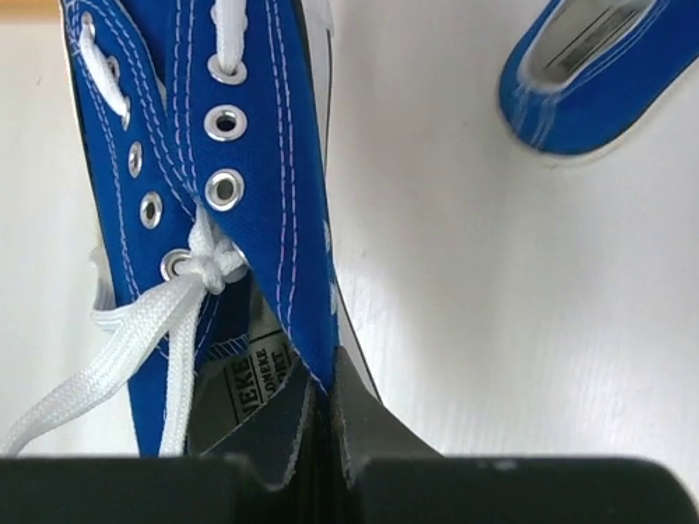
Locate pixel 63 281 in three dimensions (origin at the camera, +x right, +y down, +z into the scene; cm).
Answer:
(-20.0, 1.4, 37.4)

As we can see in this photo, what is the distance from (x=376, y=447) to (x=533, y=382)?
224 millimetres

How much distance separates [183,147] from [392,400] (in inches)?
8.59

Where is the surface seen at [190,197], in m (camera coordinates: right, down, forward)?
(-0.038, -0.015, 0.131)

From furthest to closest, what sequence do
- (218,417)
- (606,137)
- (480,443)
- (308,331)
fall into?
(480,443) > (606,137) > (218,417) > (308,331)

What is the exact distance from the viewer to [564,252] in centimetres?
27.7

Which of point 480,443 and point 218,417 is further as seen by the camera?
point 480,443

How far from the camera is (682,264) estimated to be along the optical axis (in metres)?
0.261

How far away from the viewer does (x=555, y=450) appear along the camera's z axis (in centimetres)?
27.7

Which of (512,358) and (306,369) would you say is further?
(512,358)

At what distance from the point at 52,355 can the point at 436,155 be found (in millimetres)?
297

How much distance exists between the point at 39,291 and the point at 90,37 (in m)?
0.291

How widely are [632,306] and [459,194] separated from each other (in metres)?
0.101

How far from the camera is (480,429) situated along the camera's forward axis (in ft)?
0.947

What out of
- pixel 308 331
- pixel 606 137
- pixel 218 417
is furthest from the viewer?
pixel 606 137

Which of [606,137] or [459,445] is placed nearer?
[606,137]

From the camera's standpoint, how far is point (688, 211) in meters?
0.261

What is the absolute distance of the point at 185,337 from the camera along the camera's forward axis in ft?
0.417

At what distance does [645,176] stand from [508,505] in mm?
274

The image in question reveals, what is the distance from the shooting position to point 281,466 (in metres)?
0.071

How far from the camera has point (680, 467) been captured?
261 millimetres

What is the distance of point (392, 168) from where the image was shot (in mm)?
304

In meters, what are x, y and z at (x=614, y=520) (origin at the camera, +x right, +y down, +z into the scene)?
(0.016, 0.015, 0.032)
